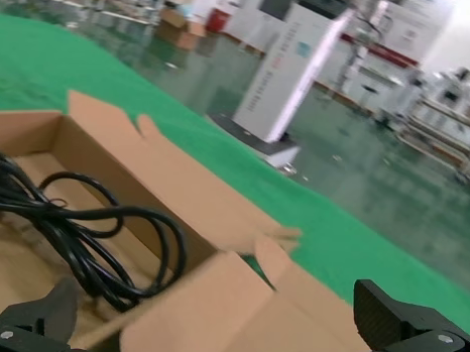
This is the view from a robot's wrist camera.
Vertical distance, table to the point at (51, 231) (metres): 0.026
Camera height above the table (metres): 0.241
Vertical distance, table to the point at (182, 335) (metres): 0.054
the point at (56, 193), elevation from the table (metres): 0.000
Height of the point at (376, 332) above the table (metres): 0.169
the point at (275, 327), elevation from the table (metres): 0.048
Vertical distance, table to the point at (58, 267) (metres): 0.000
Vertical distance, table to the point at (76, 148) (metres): 0.026
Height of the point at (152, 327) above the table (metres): 0.059
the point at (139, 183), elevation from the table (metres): 0.043
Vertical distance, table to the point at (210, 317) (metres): 0.054
